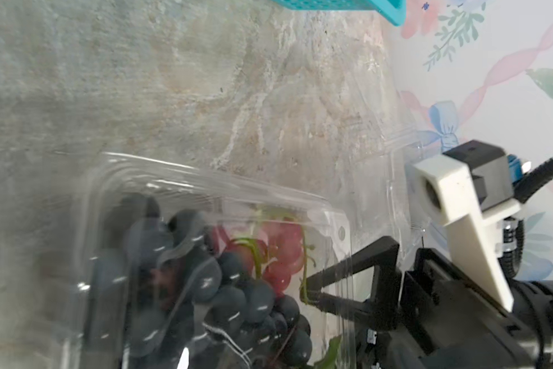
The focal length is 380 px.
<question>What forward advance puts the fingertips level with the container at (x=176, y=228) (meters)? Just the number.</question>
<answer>0.067</answer>
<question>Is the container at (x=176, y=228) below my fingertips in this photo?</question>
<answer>no</answer>
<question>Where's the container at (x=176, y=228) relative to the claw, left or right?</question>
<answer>left</answer>
